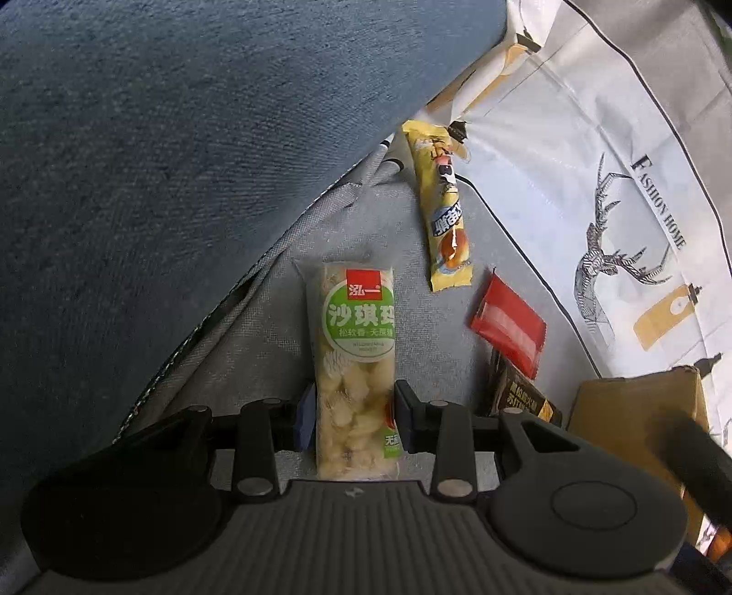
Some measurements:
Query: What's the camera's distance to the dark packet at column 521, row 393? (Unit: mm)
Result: 223 millimeters.
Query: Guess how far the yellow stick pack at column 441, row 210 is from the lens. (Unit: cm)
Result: 21.4 centimeters.
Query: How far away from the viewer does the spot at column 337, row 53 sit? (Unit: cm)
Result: 6.7 centimeters.
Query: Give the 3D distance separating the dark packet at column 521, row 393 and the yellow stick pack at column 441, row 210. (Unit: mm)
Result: 143 millimeters.
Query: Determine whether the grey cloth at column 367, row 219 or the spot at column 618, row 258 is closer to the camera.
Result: The grey cloth at column 367, row 219.
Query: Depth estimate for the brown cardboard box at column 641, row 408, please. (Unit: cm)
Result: 20.4 centimeters.
